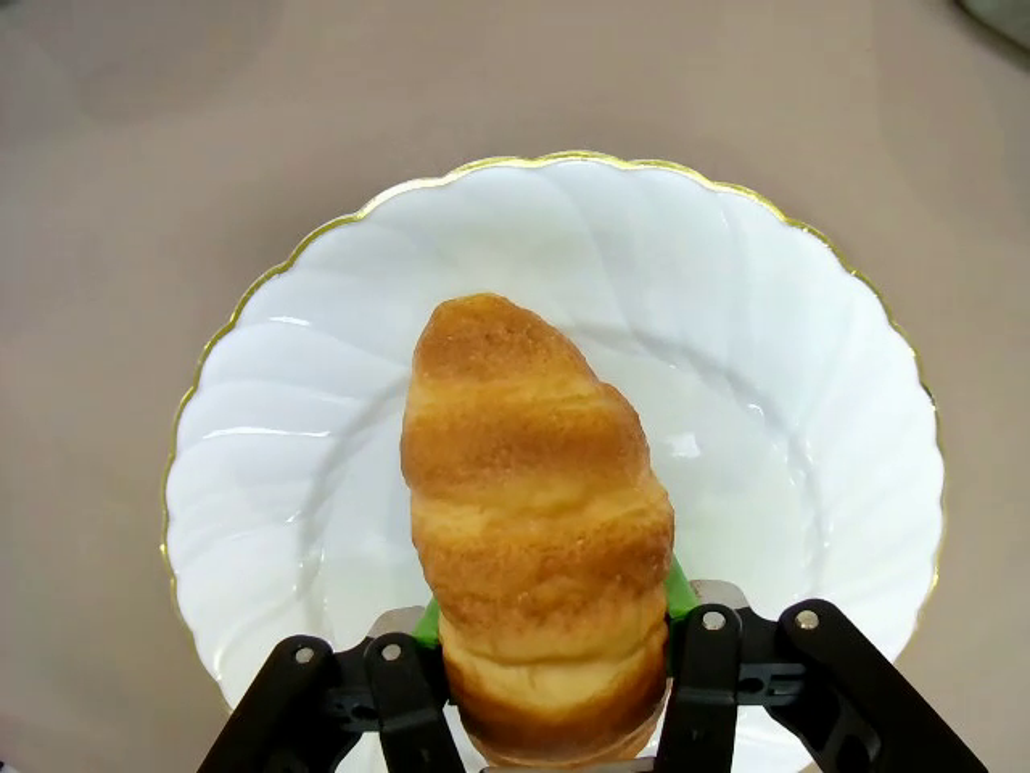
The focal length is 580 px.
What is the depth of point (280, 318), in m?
0.128
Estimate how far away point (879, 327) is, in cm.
12.4
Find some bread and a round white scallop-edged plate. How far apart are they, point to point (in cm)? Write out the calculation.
Bread: at (541, 514), depth ≈ 10.2 cm
Round white scallop-edged plate: at (763, 366), depth ≈ 13.1 cm
Difference in the image plane ≈ 6.1 cm
Depth difference = 13.1 − 10.2 = 2.9 cm
Straight-line distance = √(difference in the image plane² + depth difference²) = √(6.1² + 2.9²) = 6.8 cm
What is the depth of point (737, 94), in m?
0.127
